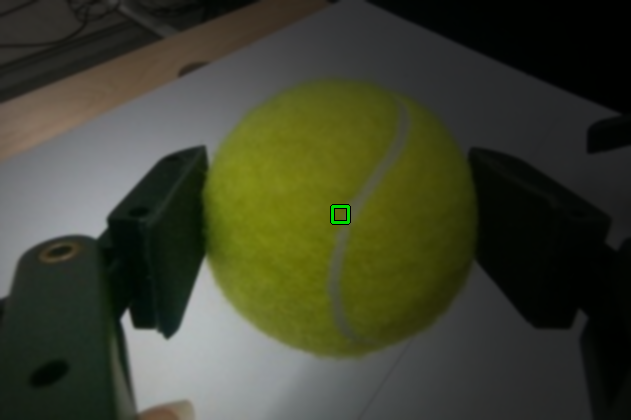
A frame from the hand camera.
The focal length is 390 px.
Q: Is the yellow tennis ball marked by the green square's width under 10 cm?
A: Yes.
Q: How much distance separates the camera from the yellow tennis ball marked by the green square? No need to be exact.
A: Roughly 8 cm from the viewpoint.
